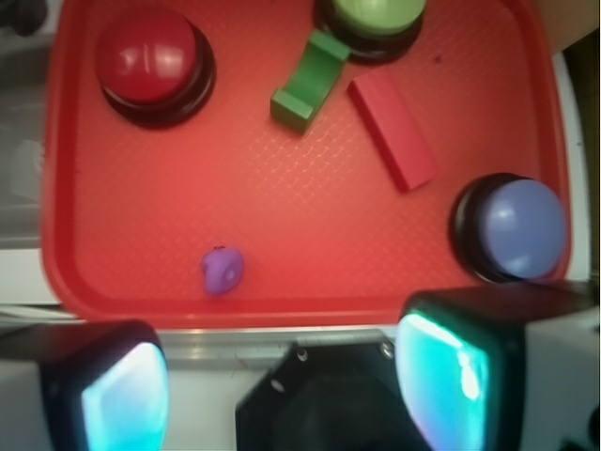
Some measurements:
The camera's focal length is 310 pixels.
Which is nearest the camera out of the surface at (281,427) and the surface at (195,427)?
A: the surface at (195,427)
B: the surface at (281,427)
Answer: B
Which is nearest the camera out of the purple button at pixel (519,229) and the surface at (586,243)?
A: the purple button at pixel (519,229)
B: the surface at (586,243)
Answer: A
So how far away from us is the surface at (294,174) in this picture?
A: 0.061 m
B: 0.096 m
C: 0.152 m
D: 0.238 m
Answer: D
